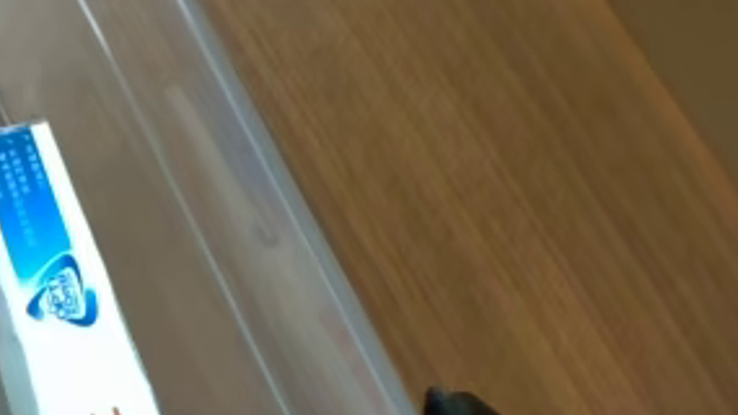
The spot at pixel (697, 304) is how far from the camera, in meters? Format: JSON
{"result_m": 0.387}
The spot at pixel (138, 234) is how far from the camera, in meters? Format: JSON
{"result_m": 0.250}
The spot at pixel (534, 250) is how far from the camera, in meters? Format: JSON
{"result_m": 0.345}
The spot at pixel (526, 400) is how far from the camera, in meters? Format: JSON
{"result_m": 0.314}
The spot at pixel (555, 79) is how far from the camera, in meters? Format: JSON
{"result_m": 0.394}
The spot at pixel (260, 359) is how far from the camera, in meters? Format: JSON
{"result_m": 0.260}
